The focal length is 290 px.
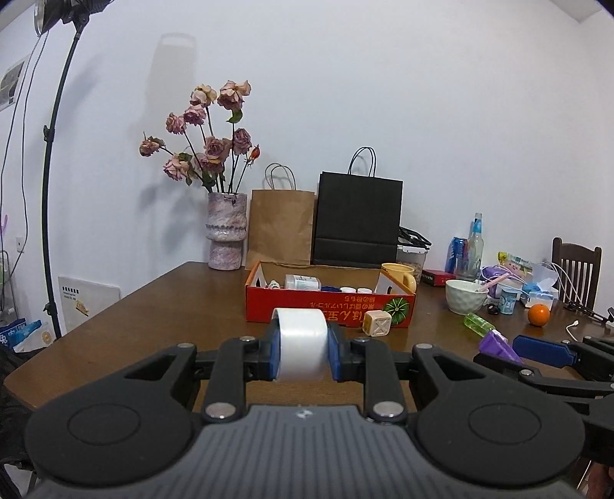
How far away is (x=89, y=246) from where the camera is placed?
977 millimetres

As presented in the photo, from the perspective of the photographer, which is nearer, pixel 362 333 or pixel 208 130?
pixel 362 333

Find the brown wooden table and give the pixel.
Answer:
(161, 307)

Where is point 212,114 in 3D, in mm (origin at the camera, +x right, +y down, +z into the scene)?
(-328, -499, 889)

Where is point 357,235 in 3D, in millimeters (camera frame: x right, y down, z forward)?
(156, -60, 849)

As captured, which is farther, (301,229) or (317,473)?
(301,229)

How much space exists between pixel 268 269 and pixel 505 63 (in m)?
1.319

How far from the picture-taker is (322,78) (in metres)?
0.862

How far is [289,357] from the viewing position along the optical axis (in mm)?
123

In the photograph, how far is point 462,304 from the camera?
0.614 m

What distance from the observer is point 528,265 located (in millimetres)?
883

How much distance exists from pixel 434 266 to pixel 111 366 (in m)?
1.012

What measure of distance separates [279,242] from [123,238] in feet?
2.114

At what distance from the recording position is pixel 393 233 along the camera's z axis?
33.20 inches

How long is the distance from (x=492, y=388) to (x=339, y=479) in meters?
0.049

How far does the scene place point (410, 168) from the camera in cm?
91.7

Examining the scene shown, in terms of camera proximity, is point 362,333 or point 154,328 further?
point 362,333

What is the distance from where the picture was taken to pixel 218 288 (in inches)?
27.60
